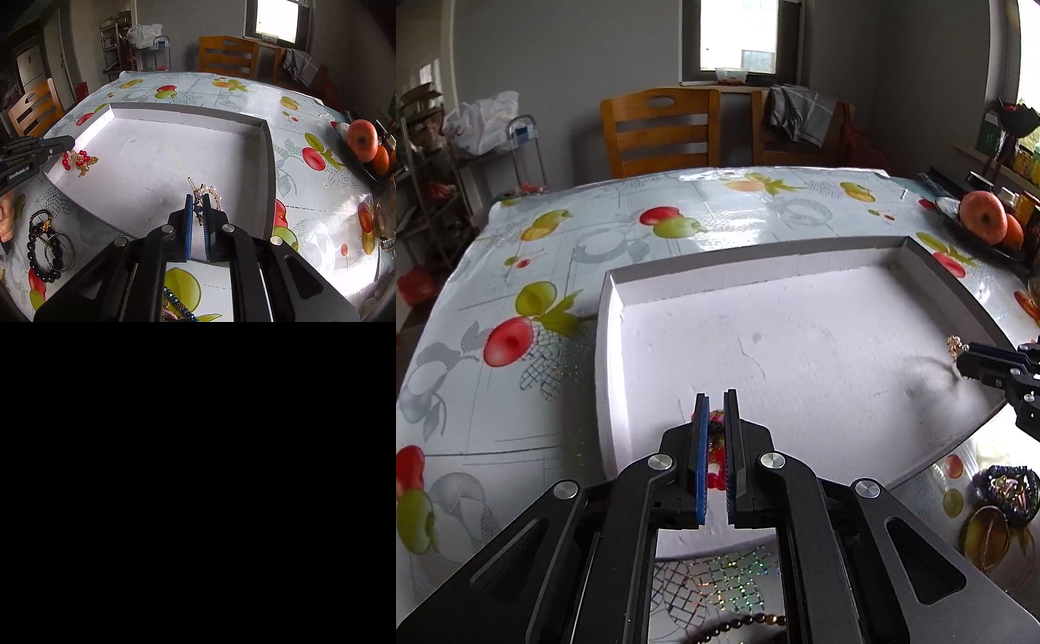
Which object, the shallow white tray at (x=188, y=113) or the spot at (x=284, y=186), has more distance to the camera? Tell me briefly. The shallow white tray at (x=188, y=113) is further.
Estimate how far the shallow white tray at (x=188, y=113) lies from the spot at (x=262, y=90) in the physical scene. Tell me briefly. Around 29.1 cm.
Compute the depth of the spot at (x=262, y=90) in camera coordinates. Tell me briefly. The camera is 38.5 cm from the spot at (x=262, y=90).
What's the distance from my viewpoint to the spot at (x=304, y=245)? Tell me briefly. Estimated at 11.9 cm.
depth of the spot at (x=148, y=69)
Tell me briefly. The camera is 110.5 cm from the spot at (x=148, y=69).
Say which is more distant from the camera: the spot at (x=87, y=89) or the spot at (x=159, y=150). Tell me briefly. The spot at (x=87, y=89) is the more distant one.
